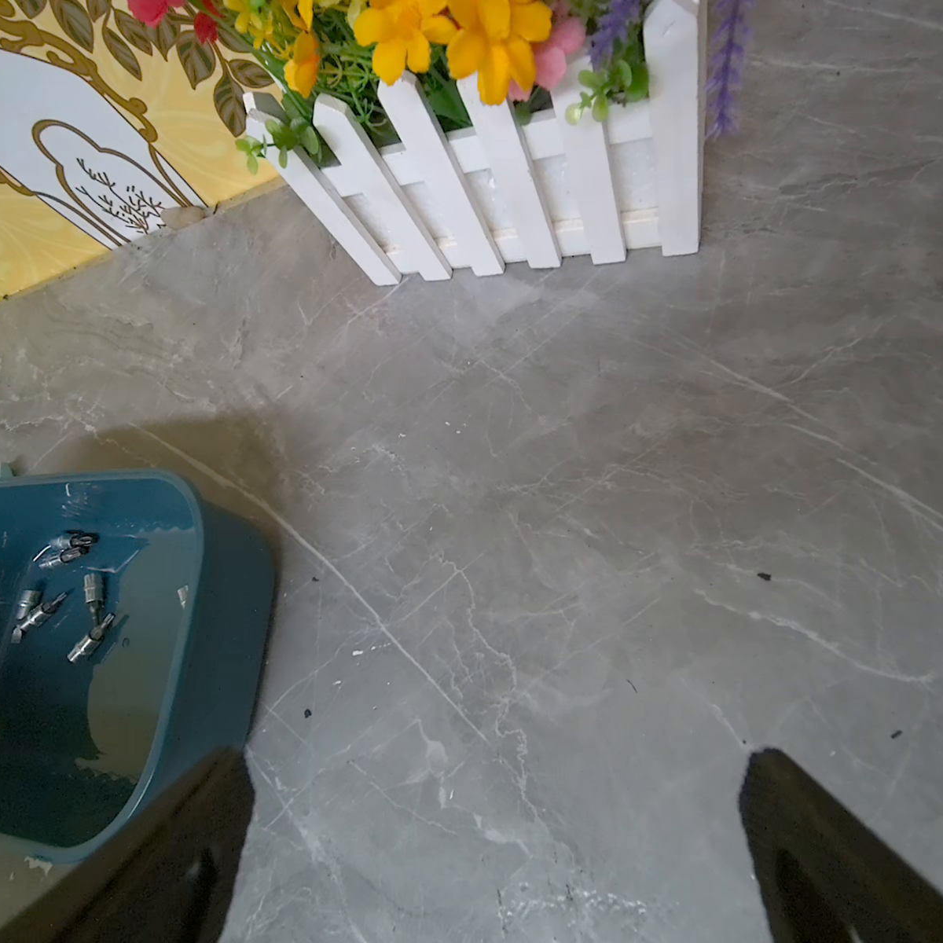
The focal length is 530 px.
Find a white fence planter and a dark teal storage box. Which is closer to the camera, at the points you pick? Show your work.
White fence planter: pixel (478, 198), depth: about 27.9 cm
Dark teal storage box: pixel (16, 748), depth: about 33.6 cm
Compare the depths: 27.9 < 33.6
Closer: white fence planter
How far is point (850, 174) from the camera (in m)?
0.27
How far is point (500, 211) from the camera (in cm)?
28.7
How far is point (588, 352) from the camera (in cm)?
28.9
